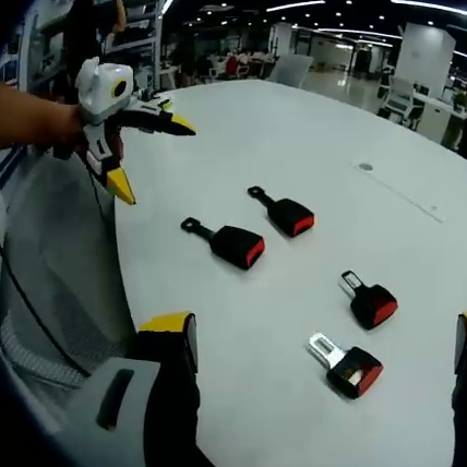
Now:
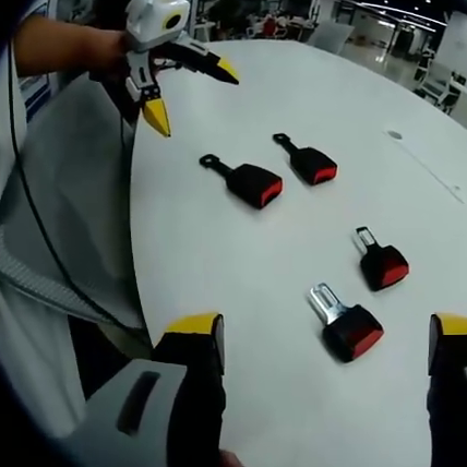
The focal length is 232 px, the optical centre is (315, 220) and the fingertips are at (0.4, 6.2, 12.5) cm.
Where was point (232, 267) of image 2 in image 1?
[230, 330]
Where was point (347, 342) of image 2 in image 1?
[350, 382]
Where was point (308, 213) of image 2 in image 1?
[292, 266]
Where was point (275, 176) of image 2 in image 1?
[256, 235]
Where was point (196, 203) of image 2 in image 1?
[185, 270]
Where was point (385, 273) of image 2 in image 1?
[376, 312]
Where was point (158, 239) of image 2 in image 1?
[154, 310]
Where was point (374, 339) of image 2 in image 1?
[375, 376]
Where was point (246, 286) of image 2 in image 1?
[246, 346]
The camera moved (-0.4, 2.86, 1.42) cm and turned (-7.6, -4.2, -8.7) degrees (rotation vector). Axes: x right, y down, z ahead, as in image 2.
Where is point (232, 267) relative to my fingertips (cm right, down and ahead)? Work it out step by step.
Match in image 1: (230, 330)
Lens distortion: too large to triangulate
Depth by eye ≈ 25.0 cm
Right of the camera ≈ -9.5 cm
Down from the camera ≈ 5.4 cm
From the fingertips = (right, down, depth) − fingertips = (-9.5, 5.4, 25.0) − (0.4, 6.2, 12.5) = (-9.9, -0.8, 12.5) cm
Would closing now pinch that exact spot? no
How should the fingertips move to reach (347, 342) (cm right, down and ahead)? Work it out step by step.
Match in image 1: (350, 382)
Lens distortion: too large to triangulate
Depth by eye ≈ 19.6 cm
Right of the camera ≈ 2.9 cm
Down from the camera ≈ 11.5 cm
From the fingertips = (right, down, depth) − fingertips = (2.9, 11.5, 19.6) − (0.4, 6.2, 12.5) = (2.5, 5.3, 7.1) cm
Would closing now pinch that exact spot? no
